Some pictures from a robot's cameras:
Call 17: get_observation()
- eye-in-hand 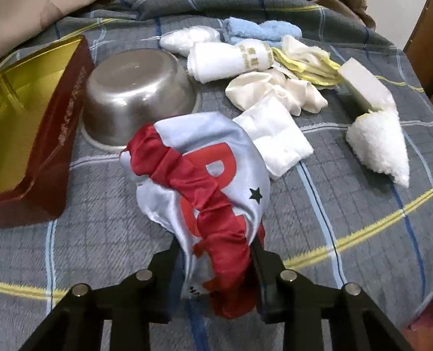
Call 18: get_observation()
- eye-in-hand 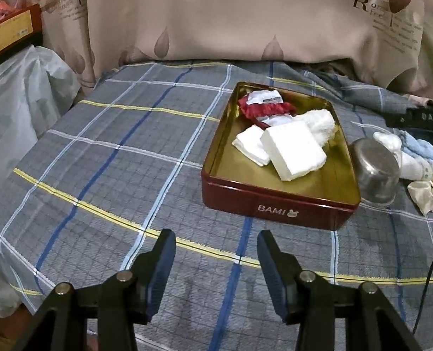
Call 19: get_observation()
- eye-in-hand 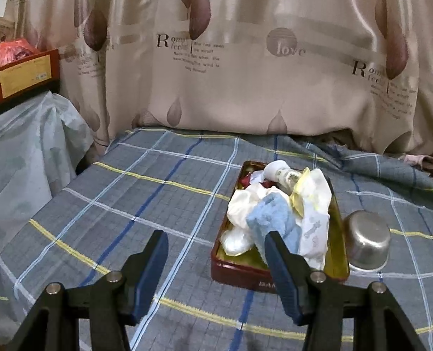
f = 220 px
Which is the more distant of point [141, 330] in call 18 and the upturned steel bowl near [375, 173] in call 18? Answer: The upturned steel bowl near [375, 173] in call 18, it's more distant.
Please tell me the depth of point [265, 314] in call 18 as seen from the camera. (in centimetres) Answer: I'd say 16.5 cm.
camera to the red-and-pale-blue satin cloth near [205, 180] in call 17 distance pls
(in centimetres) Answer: 10.5 cm, roughly.
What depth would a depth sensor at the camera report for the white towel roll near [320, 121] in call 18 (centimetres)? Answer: It's roughly 29.2 cm from the lens.
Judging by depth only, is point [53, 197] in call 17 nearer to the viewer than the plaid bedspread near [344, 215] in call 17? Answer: Yes.
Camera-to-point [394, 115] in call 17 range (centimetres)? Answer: I'd estimate 14.8 cm.
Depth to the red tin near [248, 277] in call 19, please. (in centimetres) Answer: 23.4 cm or so.
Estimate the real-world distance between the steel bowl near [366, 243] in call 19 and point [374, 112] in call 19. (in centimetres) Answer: Around 36.0 cm, point to point.
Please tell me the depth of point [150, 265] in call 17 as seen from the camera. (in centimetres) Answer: Approximately 8.5 cm.
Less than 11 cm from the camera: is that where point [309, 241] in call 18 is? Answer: No.
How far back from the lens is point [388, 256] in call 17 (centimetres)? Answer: Maybe 13.1 cm.
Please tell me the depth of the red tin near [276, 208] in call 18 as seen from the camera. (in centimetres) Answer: 21.7 cm, roughly.
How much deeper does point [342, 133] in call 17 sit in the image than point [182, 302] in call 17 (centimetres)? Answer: Depth difference is 8.1 cm.
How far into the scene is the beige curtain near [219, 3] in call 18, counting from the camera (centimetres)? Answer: About 37.0 cm.
